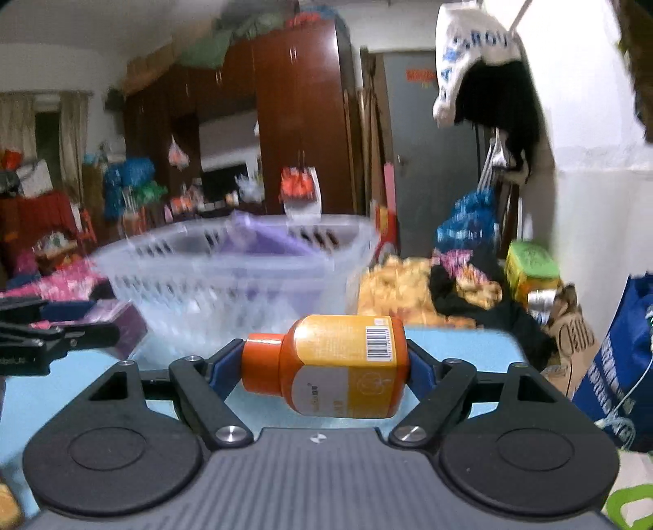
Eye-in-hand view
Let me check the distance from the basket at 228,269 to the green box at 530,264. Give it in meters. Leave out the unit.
1.05

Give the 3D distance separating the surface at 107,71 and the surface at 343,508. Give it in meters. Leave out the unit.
4.59

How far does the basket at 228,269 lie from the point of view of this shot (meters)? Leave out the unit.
0.21

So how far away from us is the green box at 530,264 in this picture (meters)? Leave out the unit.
0.91

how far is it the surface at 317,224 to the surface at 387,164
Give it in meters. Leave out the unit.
2.41

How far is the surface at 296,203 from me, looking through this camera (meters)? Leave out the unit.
2.44

